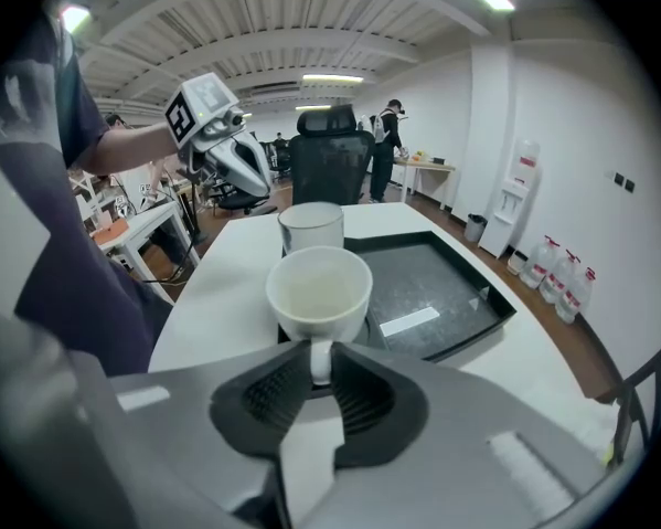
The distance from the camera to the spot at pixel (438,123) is 215 centimeters.
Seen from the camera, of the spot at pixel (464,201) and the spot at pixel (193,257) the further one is the spot at pixel (464,201).
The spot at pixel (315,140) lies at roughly 77 centimeters from the camera.
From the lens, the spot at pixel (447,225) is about 219 centimeters away.
